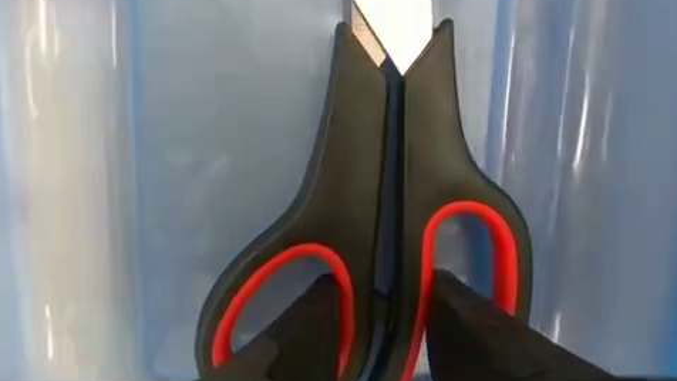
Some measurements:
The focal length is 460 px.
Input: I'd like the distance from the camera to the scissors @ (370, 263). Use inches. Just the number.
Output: 3.9
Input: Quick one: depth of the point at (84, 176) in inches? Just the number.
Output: 4.3
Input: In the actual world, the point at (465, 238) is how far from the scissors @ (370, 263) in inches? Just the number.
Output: 1.0
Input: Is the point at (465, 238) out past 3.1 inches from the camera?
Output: yes
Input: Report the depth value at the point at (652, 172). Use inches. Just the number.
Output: 4.5
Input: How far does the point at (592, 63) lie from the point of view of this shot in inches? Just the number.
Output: 4.3
